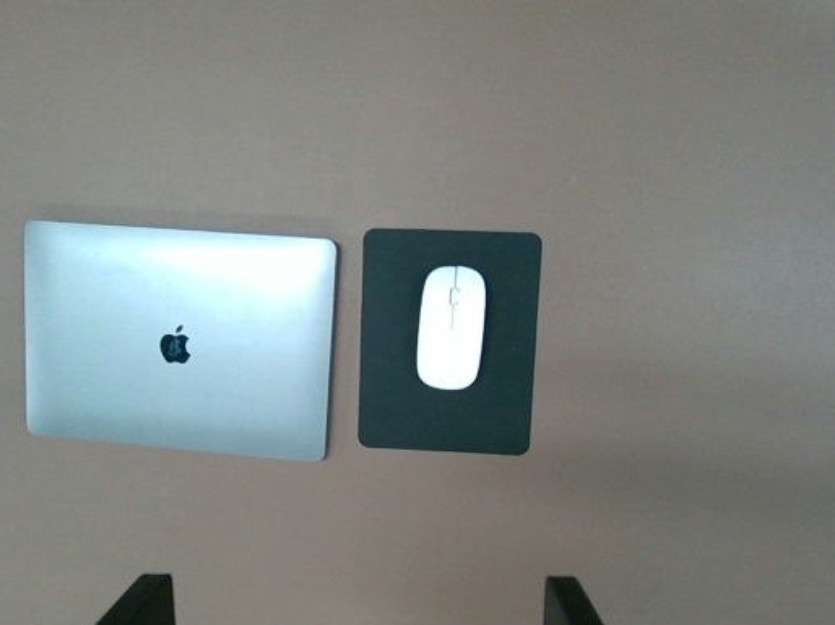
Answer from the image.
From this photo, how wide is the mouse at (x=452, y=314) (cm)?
approx. 5.8 cm
